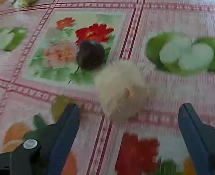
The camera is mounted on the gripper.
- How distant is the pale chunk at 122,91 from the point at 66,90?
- 63 mm.
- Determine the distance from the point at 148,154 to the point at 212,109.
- 59 mm.
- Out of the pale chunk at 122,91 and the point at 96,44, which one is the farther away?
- The point at 96,44.
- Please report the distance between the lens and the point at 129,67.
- 144 mm.
